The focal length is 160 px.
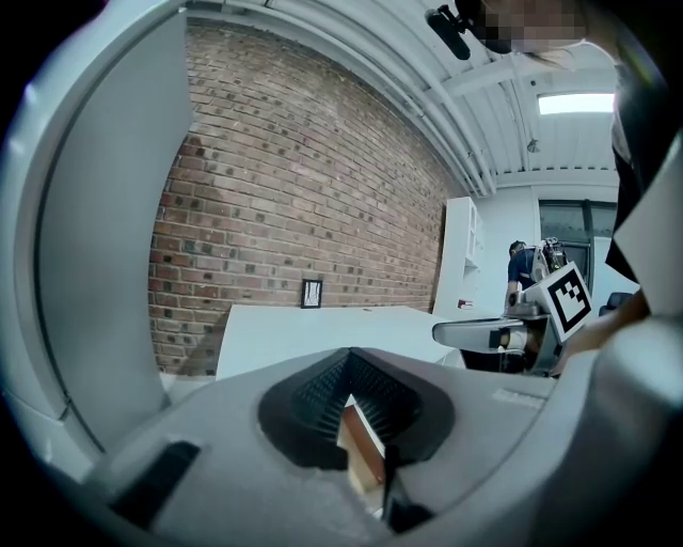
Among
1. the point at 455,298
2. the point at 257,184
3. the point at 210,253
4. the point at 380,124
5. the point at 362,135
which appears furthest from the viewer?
the point at 455,298

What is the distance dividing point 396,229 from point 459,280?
2.830 feet

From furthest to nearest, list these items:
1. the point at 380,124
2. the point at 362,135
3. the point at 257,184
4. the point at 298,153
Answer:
the point at 380,124 > the point at 362,135 > the point at 298,153 > the point at 257,184

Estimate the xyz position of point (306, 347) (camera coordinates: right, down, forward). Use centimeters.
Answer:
(-11.9, 23.3, 44.5)

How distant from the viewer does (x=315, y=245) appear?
0.84m

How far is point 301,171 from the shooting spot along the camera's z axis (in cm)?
74.1

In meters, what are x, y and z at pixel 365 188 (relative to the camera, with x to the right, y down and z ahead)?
(0.120, -0.529, 0.987)

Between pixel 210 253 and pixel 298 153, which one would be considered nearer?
pixel 210 253

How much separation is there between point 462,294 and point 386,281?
142.5 cm

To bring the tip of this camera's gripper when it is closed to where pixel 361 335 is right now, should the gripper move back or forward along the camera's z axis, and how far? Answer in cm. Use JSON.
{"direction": "forward", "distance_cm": 49.0}

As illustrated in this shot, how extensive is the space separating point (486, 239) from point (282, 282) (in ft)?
9.46

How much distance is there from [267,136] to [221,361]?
93.1 cm

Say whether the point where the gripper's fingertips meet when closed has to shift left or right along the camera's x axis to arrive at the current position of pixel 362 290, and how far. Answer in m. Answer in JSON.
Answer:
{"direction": "right", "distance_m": 0.093}

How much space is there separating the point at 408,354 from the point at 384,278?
722 mm

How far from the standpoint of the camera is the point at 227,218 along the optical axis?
585 mm

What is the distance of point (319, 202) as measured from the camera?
823 millimetres

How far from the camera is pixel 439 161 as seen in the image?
1.59 metres

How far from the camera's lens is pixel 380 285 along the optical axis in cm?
115.7

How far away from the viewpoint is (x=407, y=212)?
1.26 m

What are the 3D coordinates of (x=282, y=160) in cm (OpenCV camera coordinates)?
(-32.0, -53.7, 67.9)

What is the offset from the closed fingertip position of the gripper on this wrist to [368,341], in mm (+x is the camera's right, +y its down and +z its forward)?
(72, 210, 451)

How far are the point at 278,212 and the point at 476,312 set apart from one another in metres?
1.80

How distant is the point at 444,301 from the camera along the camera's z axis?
59.12 inches

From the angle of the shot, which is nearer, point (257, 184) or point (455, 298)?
point (257, 184)

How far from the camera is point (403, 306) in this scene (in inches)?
53.18

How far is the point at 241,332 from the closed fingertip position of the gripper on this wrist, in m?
0.48
